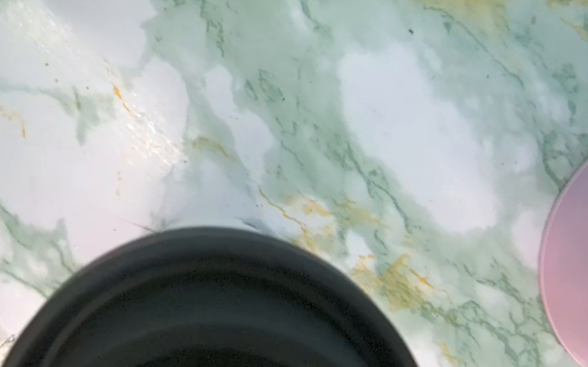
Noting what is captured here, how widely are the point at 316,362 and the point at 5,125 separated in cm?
16.0

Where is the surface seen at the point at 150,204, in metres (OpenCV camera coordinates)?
(-0.057, 0.008, 0.195)

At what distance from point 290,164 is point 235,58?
4.4cm

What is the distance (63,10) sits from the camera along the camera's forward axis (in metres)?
0.182

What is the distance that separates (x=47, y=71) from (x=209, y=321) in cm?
14.6

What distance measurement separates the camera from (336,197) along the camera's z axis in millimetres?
210

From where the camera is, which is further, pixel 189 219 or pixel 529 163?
pixel 529 163

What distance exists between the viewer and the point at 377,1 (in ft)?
0.677

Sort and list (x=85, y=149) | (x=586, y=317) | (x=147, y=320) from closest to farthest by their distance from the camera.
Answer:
(x=147, y=320) → (x=85, y=149) → (x=586, y=317)

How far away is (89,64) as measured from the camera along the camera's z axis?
18.6 centimetres

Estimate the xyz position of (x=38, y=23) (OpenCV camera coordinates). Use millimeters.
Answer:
(-97, -57, 180)

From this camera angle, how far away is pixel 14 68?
180 mm

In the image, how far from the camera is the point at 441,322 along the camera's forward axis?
22.4 cm

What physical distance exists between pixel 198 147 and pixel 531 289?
0.480ft

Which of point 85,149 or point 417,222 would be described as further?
point 417,222

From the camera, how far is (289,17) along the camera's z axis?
200 millimetres

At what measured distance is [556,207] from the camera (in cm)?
22.8

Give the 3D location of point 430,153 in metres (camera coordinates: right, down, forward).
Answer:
(0.051, -0.011, 0.216)

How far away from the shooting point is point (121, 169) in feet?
0.628

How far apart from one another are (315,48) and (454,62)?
5.4 centimetres

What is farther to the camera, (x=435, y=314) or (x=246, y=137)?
(x=435, y=314)

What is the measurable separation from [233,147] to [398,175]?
0.066m

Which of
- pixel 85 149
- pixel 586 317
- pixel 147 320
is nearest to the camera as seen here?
pixel 147 320
